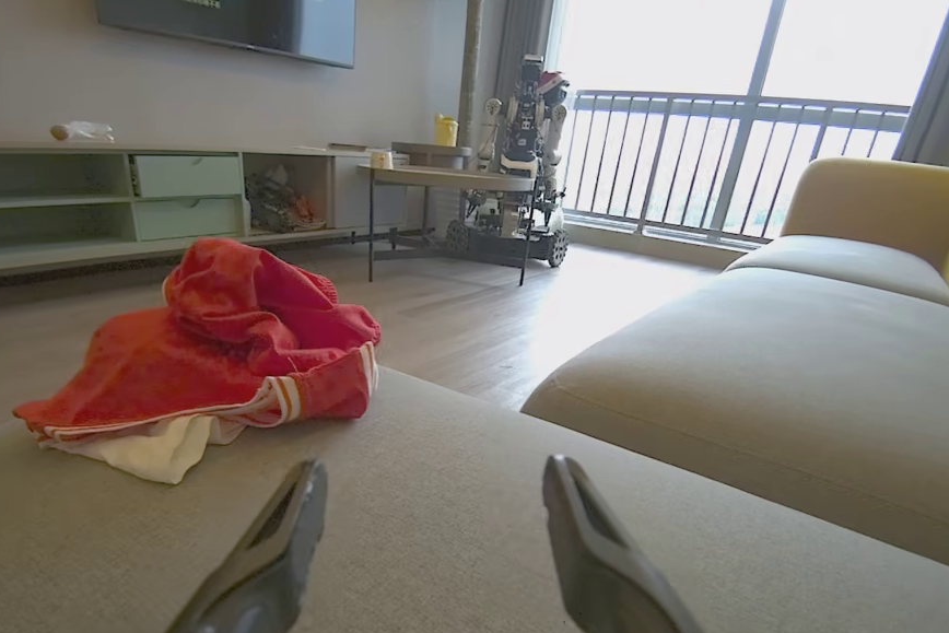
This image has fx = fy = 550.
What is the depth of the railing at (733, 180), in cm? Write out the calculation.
True size ≈ 78.3 cm
Endpoints: (730, 237), (738, 95)
Size in pixels = √((738 − 730)² + (237 − 95)²) = 142 px
Distance from the camera = focal length × true size / size in pixels = 550 × 78.3 / 142 = 303.3 cm
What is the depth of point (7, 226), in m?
1.834
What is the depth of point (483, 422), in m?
0.410
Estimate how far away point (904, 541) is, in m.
0.436
